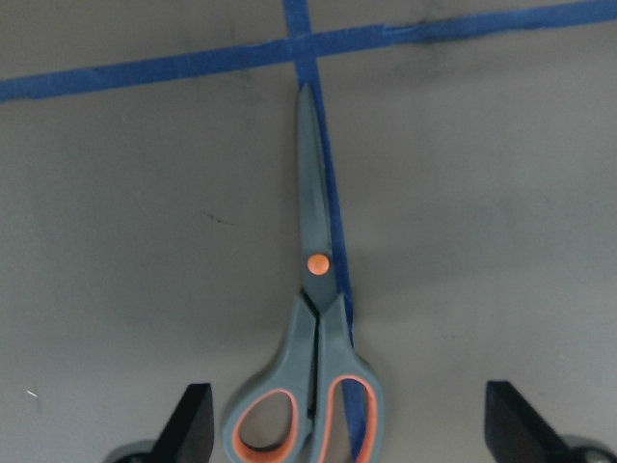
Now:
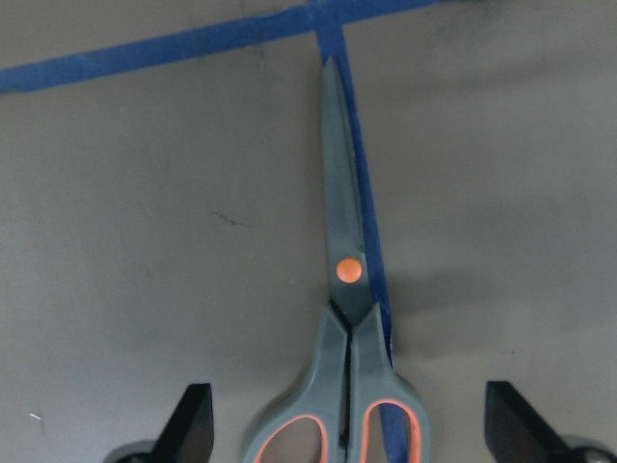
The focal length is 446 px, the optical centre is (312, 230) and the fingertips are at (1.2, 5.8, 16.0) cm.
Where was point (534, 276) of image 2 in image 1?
[471, 267]
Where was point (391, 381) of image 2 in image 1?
[352, 360]
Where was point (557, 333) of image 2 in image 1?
[490, 318]
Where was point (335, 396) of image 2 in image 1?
[305, 374]
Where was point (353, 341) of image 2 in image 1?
[321, 325]
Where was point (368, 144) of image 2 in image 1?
[336, 157]
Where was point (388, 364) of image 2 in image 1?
[349, 345]
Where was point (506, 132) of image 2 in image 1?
[449, 152]
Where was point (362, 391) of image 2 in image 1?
[327, 368]
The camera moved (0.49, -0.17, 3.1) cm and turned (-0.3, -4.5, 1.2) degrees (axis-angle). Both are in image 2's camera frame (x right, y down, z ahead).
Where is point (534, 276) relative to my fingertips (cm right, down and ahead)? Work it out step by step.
In image 1: (471, 267)
Lens distortion: small
Corrected for the turn = (471, 267) rotated by (0.3, 4.5, -1.2) degrees = (512, 262)
Shift in x = 512 - 534 = -22 px
Pixels from centre = 512 - 312 = 200 px
Depth = (focal length * move right - pixels from centre * move ahead) / shift = (446 * 0.49 - 200 * 3.1) / (-22) = (218.54 - 620) / (-22) = -401.46 / (-22) = 18.2 cm
Right of the camera = (x - centre x) * depth / focal length = (534 - 312) * 18.2 / 446 = 9.1 cm
Down from the camera = (y - centre y) * depth / focal length = (276 - 230) * 18.2 / 446 = 1.9 cm
From the fingertips = (right, down, depth) - fingertips = (9.1, 1.9, 18.2) - (1.2, 5.8, 16.0) = (7.9, -3.9, 2.2) cm
Would the fingertips close on that exact spot? no
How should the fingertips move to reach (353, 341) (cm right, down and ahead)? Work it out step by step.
In image 1: (321, 325)
Lens distortion: small
Corrected for the turn = (321, 325) rotated by (0.3, 4.5, -1.2) degrees = (358, 322)
Shift in y = 322 - 341 = -19 px
Pixels from centre = 322 - 230 = 92 px
Depth = (focal length * move down - pixels from centre * move ahead) / shift = (446 * (-0.17) - 92 * 3.1) / (-19) = (-75.82 - 285.2) / (-19) = -361.02 / (-19) = 19.0 cm
Right of the camera = (x - centre x) * depth / focal length = (353 - 312) * 19.0 / 446 = 1.7 cm
Down from the camera = (y - centre y) * depth / focal length = (341 - 230) * 19.0 / 446 = 4.7 cm
From the fingertips = (right, down, depth) - fingertips = (1.7, 4.7, 19.0) - (1.2, 5.8, 16.0) = (0.5, -1.1, 3.0) cm
Would the fingertips close on that exact spot? no
